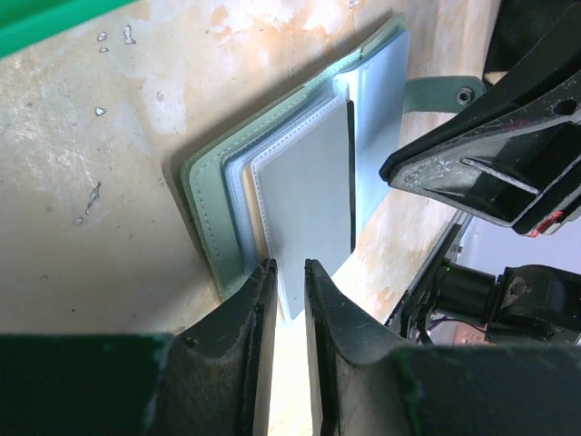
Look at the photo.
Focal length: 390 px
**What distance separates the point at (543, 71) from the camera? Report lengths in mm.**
182

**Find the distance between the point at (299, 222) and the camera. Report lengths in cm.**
16

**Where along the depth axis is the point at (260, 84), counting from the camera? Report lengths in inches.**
5

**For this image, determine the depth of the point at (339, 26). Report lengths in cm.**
17

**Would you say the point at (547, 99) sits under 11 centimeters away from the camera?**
no

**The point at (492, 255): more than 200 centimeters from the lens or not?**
no

